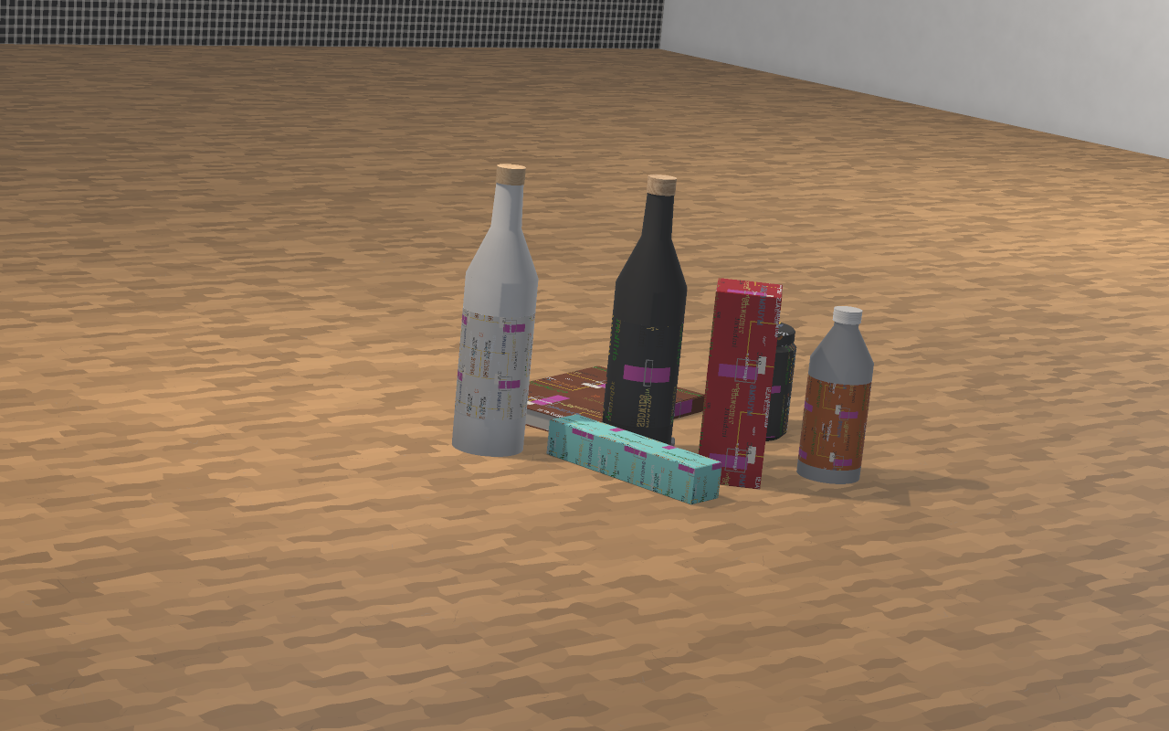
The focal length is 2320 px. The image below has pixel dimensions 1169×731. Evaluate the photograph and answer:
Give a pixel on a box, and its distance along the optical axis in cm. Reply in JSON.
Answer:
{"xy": [740, 378], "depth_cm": 237.8}

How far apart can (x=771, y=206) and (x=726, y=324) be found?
1809 mm

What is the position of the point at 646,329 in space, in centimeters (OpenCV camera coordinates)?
(6.4, -3.8, 241.9)

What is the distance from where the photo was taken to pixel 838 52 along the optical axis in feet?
19.936

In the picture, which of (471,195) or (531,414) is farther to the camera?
(471,195)

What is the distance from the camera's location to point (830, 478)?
8.029 feet

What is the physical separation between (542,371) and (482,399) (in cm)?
39.7

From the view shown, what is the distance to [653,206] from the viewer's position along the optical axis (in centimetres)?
241.3

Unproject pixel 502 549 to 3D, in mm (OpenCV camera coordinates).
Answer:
(-75, 169, 2136)

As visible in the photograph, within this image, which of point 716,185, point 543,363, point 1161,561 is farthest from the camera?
point 716,185

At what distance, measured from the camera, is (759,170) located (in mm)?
4549

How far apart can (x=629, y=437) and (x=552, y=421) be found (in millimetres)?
89

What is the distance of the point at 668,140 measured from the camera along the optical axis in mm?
4840

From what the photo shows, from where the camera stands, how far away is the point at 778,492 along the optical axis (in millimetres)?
2398

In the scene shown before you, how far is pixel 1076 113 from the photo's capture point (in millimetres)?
5489

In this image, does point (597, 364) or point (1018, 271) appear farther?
point (1018, 271)

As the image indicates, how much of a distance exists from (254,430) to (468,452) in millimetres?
227

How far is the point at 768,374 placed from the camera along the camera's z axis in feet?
7.788
